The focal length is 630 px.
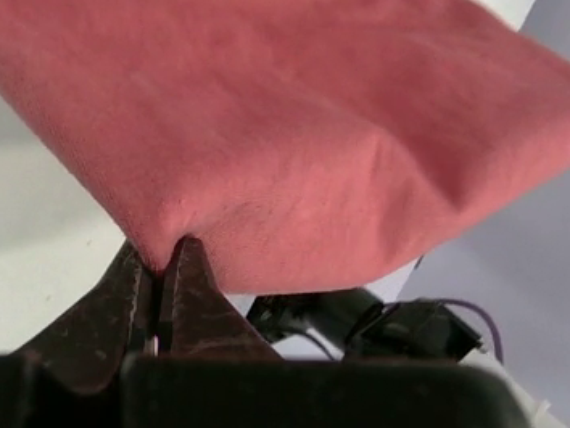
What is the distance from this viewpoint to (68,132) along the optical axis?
0.462 feet

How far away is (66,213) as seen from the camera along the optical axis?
12.30 inches

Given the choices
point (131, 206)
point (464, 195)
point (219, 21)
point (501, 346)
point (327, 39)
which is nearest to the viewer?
point (131, 206)

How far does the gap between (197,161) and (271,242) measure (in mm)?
43

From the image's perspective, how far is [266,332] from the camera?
58.4 cm

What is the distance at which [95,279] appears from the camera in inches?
14.31

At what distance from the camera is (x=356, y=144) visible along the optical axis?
20.2cm

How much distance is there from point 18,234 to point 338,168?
6.98 inches

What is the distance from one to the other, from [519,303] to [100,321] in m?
0.80

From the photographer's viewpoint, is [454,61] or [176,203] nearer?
[176,203]

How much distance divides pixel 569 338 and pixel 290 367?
0.84m

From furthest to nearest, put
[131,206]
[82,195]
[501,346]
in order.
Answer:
[501,346] > [82,195] > [131,206]

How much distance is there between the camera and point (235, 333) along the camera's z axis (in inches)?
3.51

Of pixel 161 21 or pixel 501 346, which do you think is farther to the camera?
pixel 501 346

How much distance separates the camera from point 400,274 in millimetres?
867

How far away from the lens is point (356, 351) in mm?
572

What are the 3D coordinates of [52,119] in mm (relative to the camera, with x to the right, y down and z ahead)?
(-55, -22, 143)

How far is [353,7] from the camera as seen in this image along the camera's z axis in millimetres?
333

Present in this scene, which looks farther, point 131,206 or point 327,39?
point 327,39

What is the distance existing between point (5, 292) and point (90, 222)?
0.186 feet

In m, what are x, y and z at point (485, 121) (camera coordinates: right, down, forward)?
(0.078, -0.037, 0.262)

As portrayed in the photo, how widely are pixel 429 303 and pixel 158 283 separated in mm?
507

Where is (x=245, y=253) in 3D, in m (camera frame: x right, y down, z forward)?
(-0.011, 0.011, 0.172)
